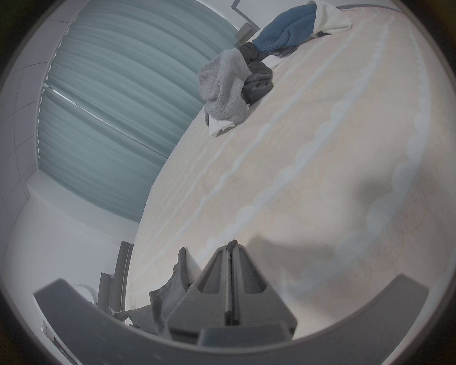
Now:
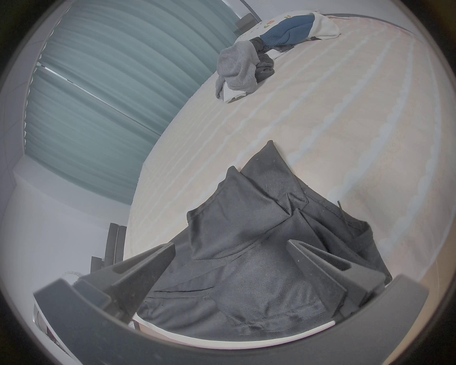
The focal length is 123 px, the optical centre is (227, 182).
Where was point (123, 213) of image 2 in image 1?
[134, 231]
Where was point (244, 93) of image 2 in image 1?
[231, 123]
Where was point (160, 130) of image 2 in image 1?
[166, 153]
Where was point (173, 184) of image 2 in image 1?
[159, 236]
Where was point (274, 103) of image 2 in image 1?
[269, 149]
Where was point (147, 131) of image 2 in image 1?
[154, 154]
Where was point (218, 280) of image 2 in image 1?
out of view
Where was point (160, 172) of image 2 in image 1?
[156, 209]
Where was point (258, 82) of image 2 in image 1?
[251, 104]
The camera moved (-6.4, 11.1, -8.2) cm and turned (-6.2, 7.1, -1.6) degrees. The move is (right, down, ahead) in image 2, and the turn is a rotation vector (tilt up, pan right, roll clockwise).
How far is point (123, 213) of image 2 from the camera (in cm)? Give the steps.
Match in image 1: (134, 231)
Lens distortion: too large to triangulate
Depth by eye ≈ 189.8 cm
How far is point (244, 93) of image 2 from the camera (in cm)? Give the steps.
Match in image 1: (231, 123)
Lens distortion: too large to triangulate
Depth by eye ≈ 30.0 cm
